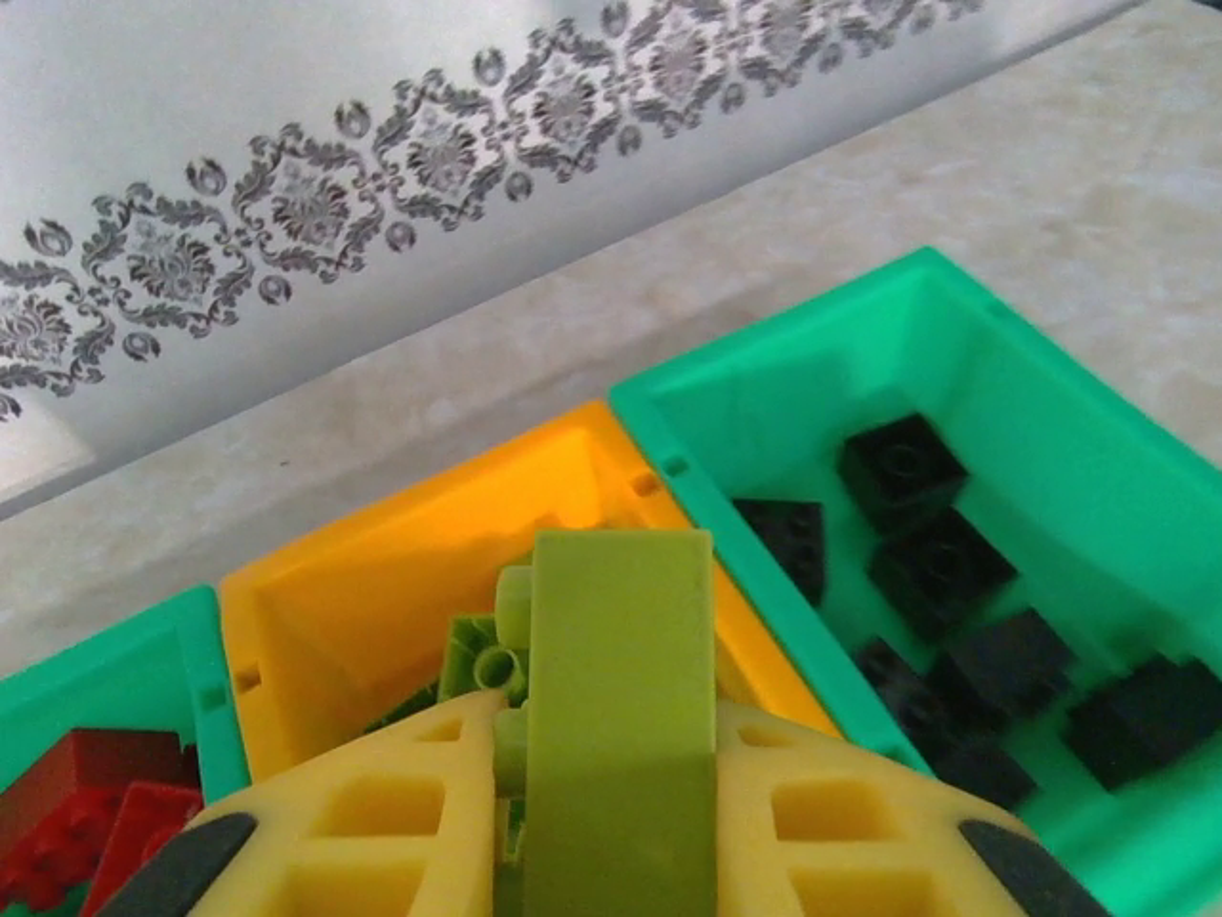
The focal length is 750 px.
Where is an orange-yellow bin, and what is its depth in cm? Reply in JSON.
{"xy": [333, 621], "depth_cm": 22.3}
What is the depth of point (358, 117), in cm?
29.4
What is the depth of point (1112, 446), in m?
0.202
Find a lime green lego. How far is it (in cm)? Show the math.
Pixel: (621, 726)
Edges: (527, 724), (715, 724)
Apparent size = 715 - 527 = 188 px
True size ~ 1.8 cm
Distance = focal length * true size / apparent size = 750 * 1.8 / 188 = 7.2 cm
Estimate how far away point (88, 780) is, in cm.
20.0
